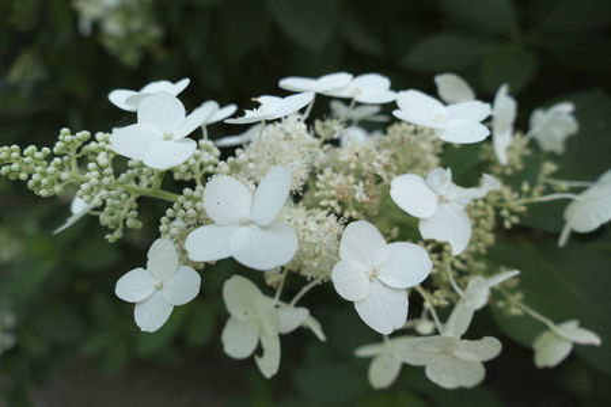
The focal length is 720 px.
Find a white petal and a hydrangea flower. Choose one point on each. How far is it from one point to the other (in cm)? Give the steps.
White petal: at (264, 246), depth ≈ 20.1 cm
Hydrangea flower: at (378, 276), depth ≈ 22.0 cm
Gap across the image ≈ 3.5 cm
Depth gap = 22.0 − 20.1 = 1.9 cm
Distance = √(gap across the image² + depth gap²) = √(3.5² + 1.9²) = 4.0 cm
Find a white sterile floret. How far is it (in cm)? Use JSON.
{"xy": [246, 223], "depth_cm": 20.9}
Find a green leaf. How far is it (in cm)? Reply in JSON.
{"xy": [447, 52], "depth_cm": 40.9}
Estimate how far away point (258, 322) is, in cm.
25.0
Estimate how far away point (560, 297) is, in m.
0.313
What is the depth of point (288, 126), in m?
0.251
